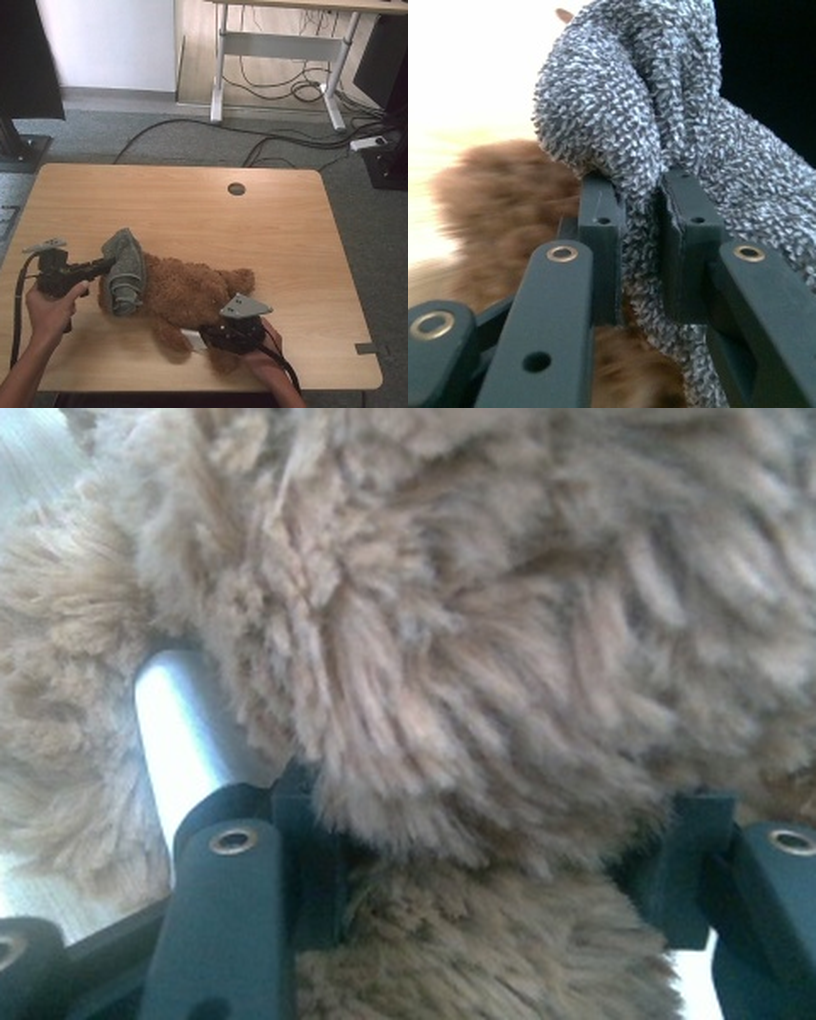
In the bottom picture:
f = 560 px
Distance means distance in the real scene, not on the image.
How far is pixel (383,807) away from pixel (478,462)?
About 0.044m apart.

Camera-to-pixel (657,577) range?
Close to 0.064m.

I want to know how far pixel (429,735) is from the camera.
Approximately 0.069m.

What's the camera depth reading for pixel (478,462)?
The depth is 0.066m.

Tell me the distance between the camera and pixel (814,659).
Roughly 0.065m.

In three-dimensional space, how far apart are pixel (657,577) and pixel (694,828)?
Looks like 0.033m.

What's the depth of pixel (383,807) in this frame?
Somewhere near 0.073m.

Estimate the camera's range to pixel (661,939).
Around 0.076m.

